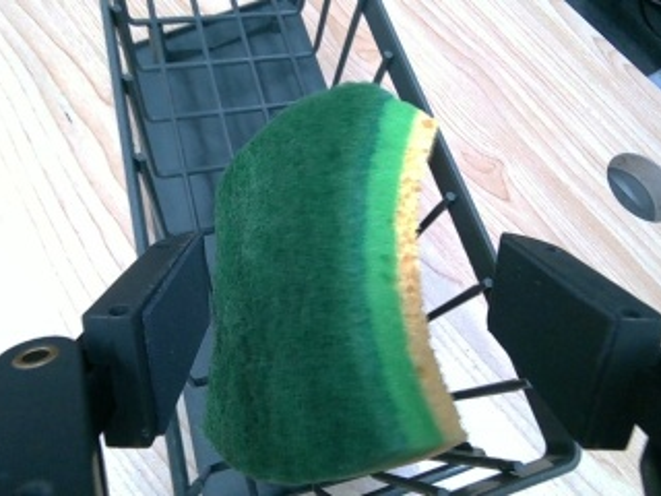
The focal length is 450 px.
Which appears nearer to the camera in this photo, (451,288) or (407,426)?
(407,426)

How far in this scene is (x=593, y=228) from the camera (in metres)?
0.267

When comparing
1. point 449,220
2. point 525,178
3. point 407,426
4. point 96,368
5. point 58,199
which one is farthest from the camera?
point 525,178

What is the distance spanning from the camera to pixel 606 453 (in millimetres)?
216

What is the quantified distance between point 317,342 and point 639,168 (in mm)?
293

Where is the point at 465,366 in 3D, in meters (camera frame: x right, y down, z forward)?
(0.065, 0.057, 0.218)

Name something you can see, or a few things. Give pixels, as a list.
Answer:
- green-and-yellow sponge (310, 257)
- dark wire basket (217, 94)

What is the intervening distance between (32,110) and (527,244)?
0.243 metres

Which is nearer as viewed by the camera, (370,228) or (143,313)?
(143,313)

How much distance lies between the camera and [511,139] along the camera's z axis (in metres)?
0.282

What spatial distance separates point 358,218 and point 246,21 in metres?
0.179

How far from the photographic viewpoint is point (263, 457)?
84mm

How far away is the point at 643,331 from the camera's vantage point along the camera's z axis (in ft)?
0.218

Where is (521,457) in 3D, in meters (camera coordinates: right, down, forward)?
(0.087, 0.096, 0.207)

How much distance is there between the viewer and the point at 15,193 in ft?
0.670

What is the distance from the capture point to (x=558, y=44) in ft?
1.073

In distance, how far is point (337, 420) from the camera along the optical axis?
9.4cm

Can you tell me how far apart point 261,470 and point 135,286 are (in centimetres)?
4.2
